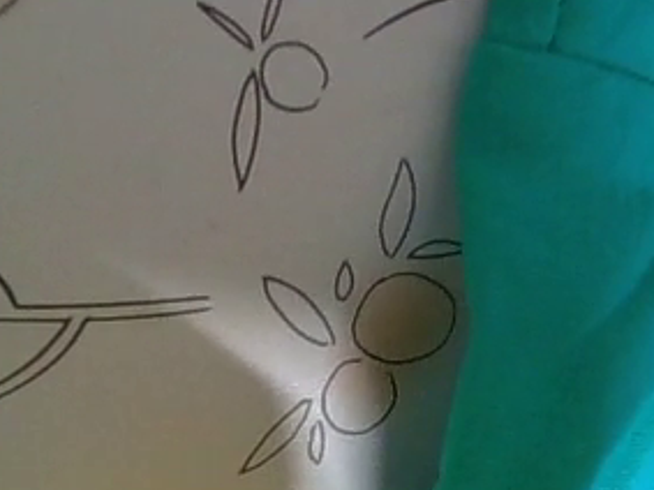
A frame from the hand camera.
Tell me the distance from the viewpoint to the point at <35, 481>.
about 9.0 centimeters
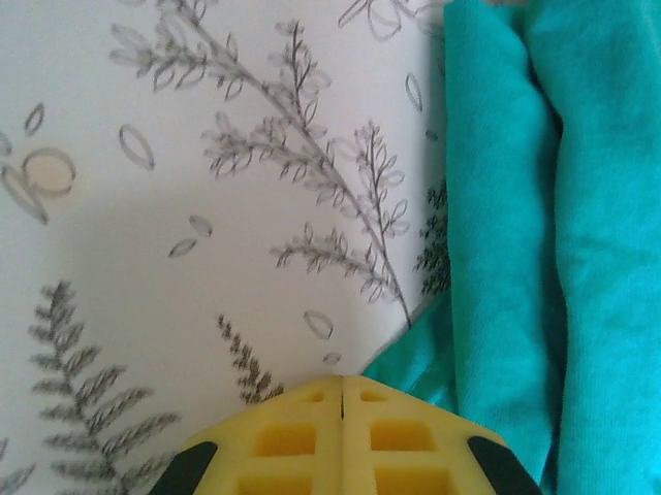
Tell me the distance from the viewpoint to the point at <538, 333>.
about 8.4 centimeters
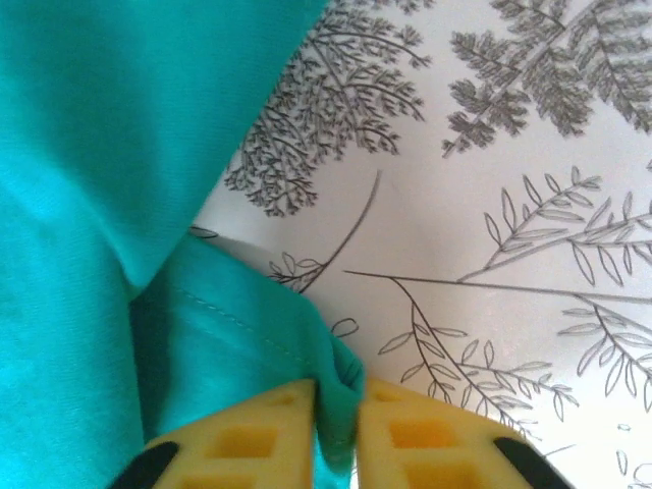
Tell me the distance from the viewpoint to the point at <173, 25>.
about 7.4 centimeters
